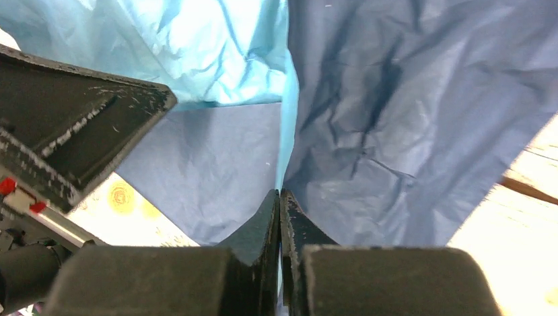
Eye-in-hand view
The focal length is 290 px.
The scene depth at the spot at pixel <448, 203> is 0.23 m.
The scene depth at the spot at pixel <398, 223> is 0.24 m.
The scene depth at the spot at pixel <125, 54> is 0.20 m.
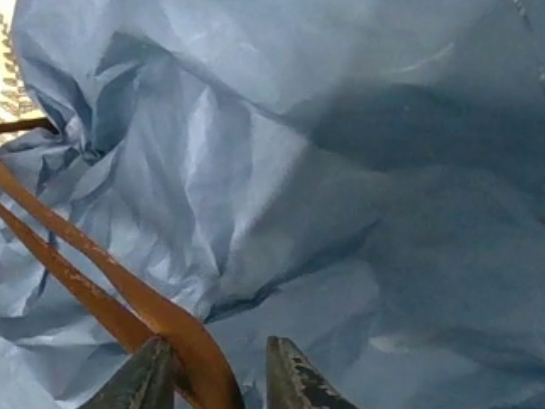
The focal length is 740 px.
The scene depth at the spot at pixel <106, 11> is 0.17 m.
The scene depth at the spot at pixel <518, 345> is 0.13 m.
The scene depth at the spot at pixel <38, 360> is 0.17 m.
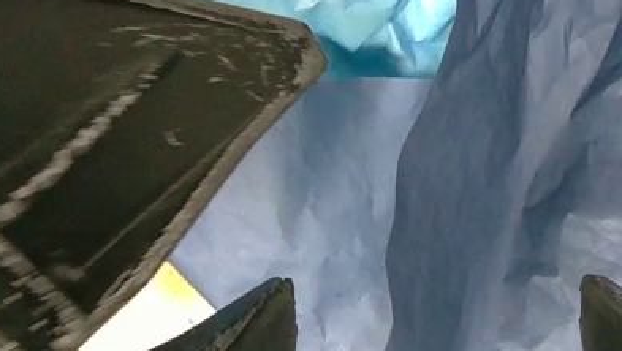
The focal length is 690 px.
The scene depth at the spot at pixel <45, 70> is 0.12 m.
The scene depth at the spot at pixel <356, 269> is 0.27 m.
The scene depth at the spot at pixel <447, 305> is 0.25 m.
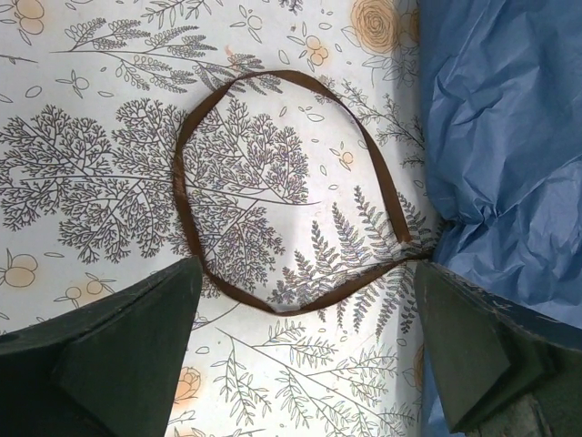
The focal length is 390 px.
The scene depth at the spot at pixel <254, 334> is 0.22 m.
The scene depth at the spot at pixel <372, 279> is 0.25 m.
The scene depth at the spot at pixel <107, 47> is 0.19 m.
